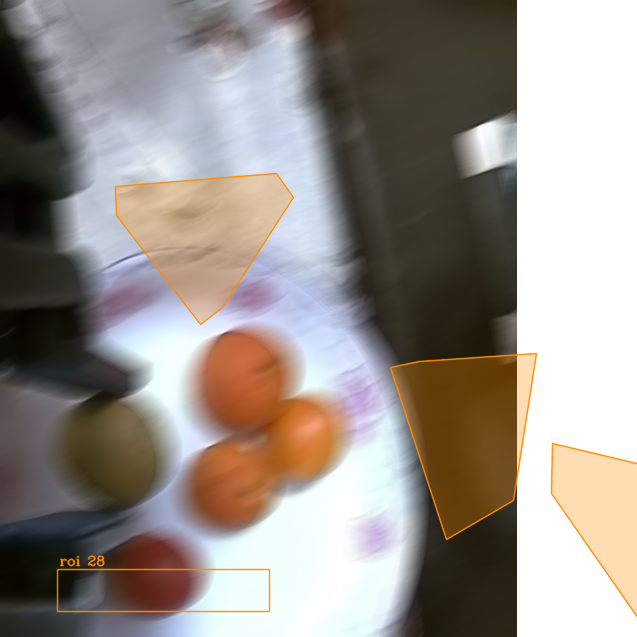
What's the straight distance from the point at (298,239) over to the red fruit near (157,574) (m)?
0.153
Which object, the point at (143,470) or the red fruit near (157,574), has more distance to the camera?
red fruit near (157,574)
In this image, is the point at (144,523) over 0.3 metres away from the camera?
no
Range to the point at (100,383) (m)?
0.128
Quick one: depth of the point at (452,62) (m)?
0.249
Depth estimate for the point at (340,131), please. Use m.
0.296
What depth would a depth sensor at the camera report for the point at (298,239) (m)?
0.278
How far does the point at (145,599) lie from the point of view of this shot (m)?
0.183
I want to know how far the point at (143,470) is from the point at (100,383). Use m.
0.024
